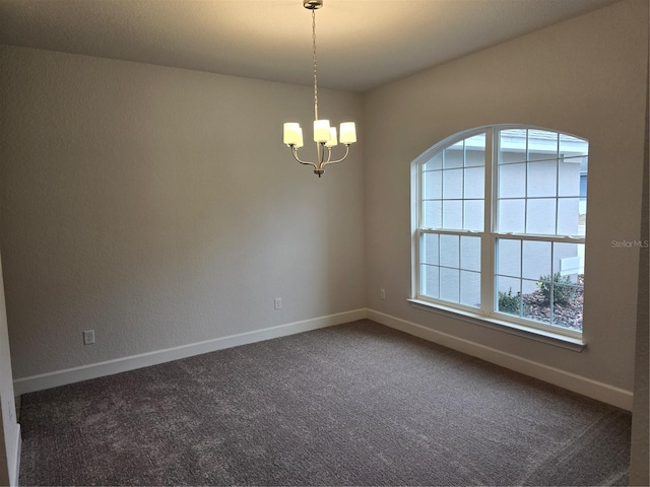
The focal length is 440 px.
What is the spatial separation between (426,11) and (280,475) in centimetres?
305

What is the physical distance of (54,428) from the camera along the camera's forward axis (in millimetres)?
2994

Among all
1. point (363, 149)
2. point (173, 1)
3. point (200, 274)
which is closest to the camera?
point (173, 1)

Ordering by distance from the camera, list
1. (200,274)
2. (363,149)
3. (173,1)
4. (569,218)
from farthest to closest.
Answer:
(363,149), (200,274), (569,218), (173,1)

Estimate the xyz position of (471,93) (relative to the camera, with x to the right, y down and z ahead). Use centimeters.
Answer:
(131, -134, 397)

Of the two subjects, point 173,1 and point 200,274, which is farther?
point 200,274

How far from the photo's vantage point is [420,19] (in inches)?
123

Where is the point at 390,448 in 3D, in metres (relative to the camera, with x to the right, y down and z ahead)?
(0.39, 1.23, 2.65)

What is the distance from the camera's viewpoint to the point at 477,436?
276 centimetres

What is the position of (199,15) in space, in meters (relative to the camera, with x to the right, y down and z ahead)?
(-0.84, -1.53, 2.97)

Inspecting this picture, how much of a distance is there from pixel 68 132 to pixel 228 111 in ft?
4.69

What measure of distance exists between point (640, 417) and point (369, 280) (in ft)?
16.1

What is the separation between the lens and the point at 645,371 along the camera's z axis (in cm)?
52

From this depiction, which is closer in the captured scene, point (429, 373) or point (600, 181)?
point (600, 181)

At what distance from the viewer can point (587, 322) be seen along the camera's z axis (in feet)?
10.7

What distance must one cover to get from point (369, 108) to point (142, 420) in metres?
3.95

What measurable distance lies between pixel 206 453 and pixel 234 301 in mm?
2022

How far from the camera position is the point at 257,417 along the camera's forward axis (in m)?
3.08

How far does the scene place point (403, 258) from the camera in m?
4.87

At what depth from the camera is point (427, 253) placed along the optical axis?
4.75 metres

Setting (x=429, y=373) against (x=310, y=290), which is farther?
(x=310, y=290)

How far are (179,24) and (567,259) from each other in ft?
11.1

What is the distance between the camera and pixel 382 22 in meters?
3.18
